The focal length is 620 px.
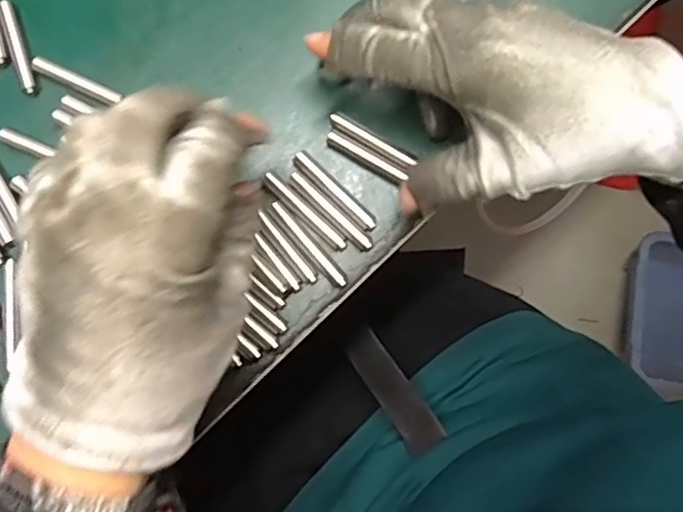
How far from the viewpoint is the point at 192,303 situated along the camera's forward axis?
0.199 metres

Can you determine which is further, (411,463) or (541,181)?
(411,463)

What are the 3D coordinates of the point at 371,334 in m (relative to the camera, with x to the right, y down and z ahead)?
(0.019, 0.048, 0.396)

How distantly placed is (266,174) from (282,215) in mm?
20

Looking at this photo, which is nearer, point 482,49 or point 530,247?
point 482,49

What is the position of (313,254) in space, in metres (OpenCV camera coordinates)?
(-0.013, -0.001, 0.281)

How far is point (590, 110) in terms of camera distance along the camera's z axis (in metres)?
0.214

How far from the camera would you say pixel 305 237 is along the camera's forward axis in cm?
28.2

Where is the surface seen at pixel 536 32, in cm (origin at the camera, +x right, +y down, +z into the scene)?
(7.2, -8.3, 22.2)

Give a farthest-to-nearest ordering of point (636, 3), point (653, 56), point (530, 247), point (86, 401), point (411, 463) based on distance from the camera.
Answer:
1. point (530, 247)
2. point (411, 463)
3. point (636, 3)
4. point (653, 56)
5. point (86, 401)

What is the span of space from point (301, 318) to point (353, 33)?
12.6 centimetres

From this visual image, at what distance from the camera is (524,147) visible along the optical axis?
22.6 centimetres

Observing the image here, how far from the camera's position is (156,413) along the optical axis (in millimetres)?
200

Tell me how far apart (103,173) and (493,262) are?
903 mm

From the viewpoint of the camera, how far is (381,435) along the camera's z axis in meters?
0.406

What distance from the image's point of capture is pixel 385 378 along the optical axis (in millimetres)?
391

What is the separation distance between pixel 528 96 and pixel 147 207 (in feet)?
0.446

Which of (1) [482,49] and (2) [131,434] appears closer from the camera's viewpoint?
(2) [131,434]

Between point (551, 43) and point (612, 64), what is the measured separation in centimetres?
2.2

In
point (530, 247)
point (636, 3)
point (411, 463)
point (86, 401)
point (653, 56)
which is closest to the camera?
point (86, 401)

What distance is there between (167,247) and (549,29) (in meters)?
0.158

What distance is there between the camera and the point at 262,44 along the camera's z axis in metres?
0.293

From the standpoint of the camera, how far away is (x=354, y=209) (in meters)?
0.283
